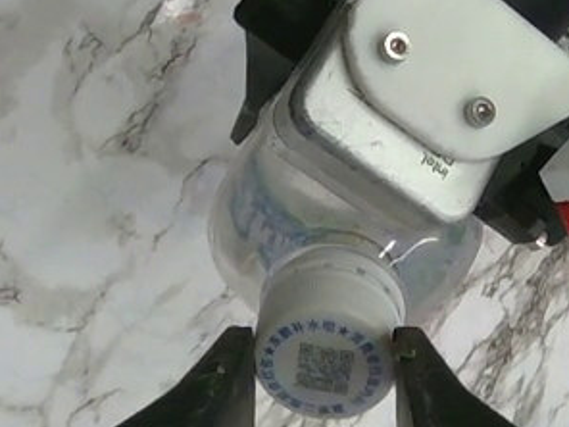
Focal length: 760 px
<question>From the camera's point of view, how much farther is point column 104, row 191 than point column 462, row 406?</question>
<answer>27.1 cm</answer>
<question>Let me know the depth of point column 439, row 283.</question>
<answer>17.9 cm</answer>
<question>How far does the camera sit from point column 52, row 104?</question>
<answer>35.2 cm</answer>
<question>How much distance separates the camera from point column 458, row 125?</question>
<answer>13.8 cm</answer>
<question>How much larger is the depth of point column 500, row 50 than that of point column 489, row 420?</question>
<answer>4.7 cm</answer>
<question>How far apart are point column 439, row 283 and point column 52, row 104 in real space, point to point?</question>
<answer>23.2 cm</answer>
